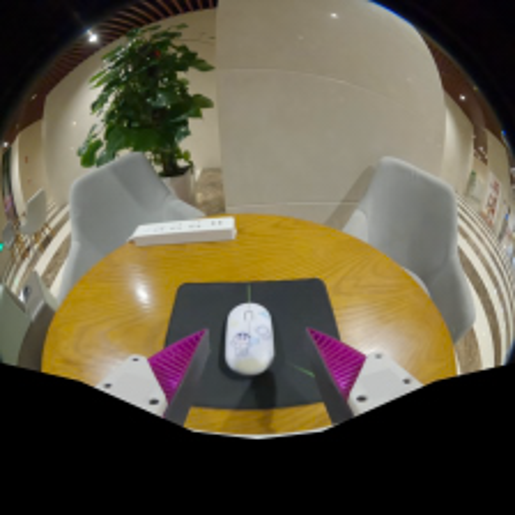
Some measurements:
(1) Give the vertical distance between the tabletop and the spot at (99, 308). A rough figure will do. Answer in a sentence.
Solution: Its height is 0 mm.
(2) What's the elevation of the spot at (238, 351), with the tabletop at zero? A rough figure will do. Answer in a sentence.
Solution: It's 32 mm up.
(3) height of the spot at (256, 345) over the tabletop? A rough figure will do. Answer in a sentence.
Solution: Its height is 31 mm.
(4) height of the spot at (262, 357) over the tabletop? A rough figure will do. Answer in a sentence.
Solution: Its height is 28 mm.
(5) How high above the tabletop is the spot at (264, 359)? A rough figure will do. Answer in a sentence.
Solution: It's 26 mm up.
